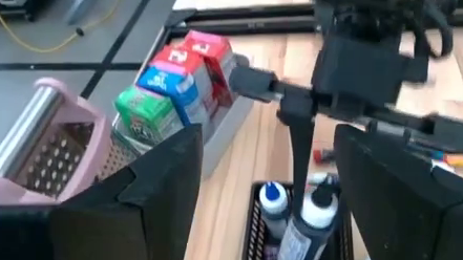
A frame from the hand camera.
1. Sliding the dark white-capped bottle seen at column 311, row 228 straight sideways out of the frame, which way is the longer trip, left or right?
left
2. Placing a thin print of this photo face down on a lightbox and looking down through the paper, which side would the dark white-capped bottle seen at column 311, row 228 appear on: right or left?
left
